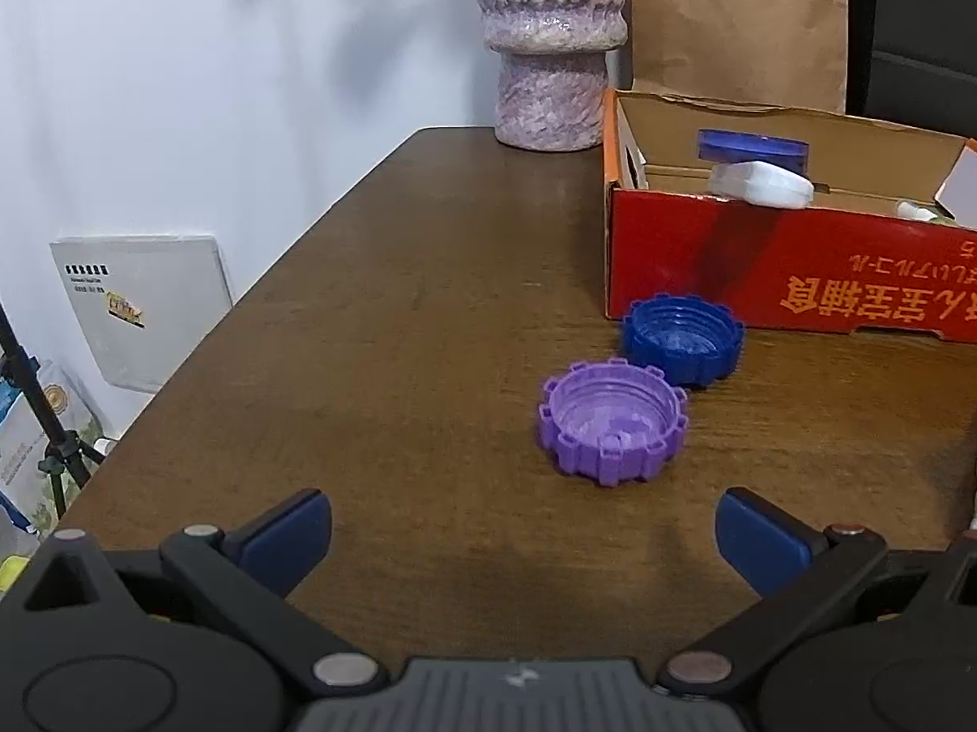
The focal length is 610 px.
[request] Hey, how wide's the purple toothed jar lid at (611, 419)?
(A) 10.8 centimeters (B) 5.3 centimeters (C) 22.3 centimeters (D) 2.6 centimeters
[reply] B
[request] How far away does the red box at (841, 266) sit from the point where this was shot?
(A) 25.8 centimeters (B) 39.0 centimeters (C) 17.1 centimeters
[reply] A
[request] How far is the blue cap at (692, 339) from me, looking through this camera?
(A) 16.0 centimeters (B) 6.2 centimeters (C) 9.9 centimeters (D) 25.7 centimeters
[reply] D
